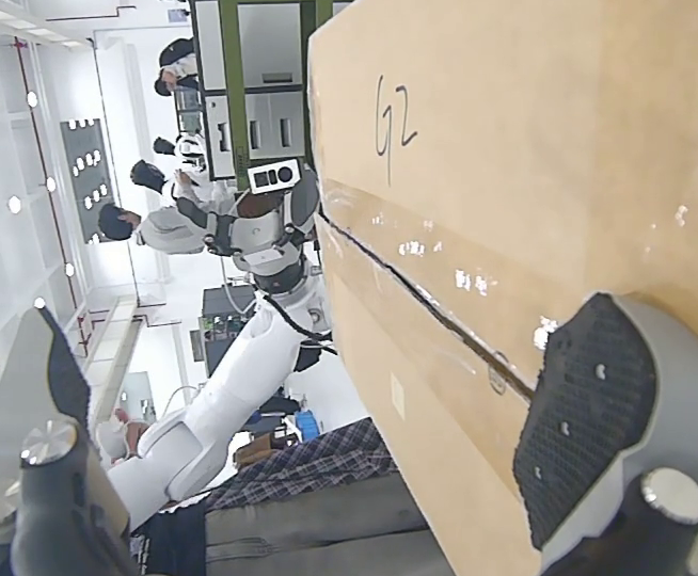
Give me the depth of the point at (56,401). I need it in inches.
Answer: 3.7
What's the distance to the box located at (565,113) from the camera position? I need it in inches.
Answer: 4.2
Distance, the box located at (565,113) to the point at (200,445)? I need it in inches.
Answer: 25.9
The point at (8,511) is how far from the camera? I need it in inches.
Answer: 3.0
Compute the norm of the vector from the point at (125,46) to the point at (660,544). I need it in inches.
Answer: 258.4
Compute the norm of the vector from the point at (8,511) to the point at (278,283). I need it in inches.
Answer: 19.4
